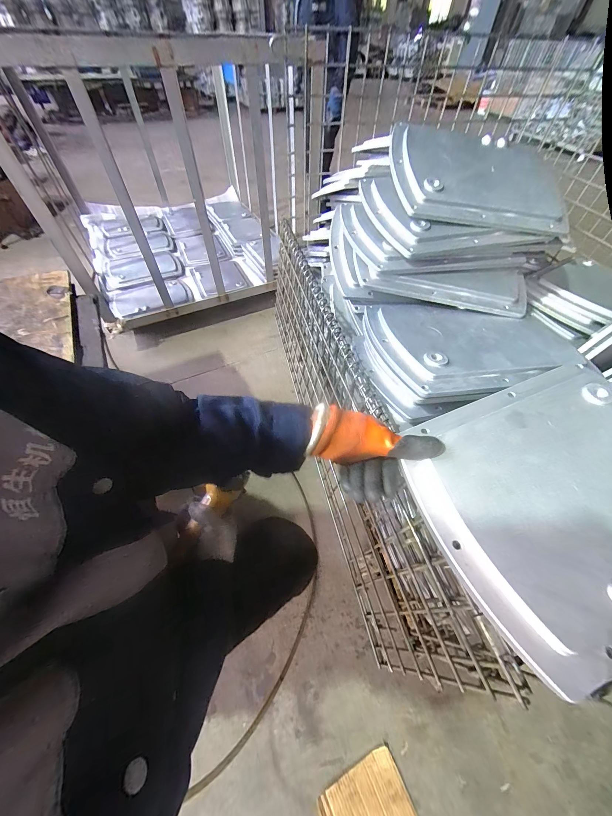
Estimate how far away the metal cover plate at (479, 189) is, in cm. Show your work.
Edge pixels: (389, 167), (561, 192)
True span ≈ 34.7 cm
Apparent span = √((561 - 389)² + (192 - 167)²) = 174 px
Focal length ≈ 280 px
Depth = focal length · true span / apparent span = 280 · 34.7 / 174 = 55.8 cm
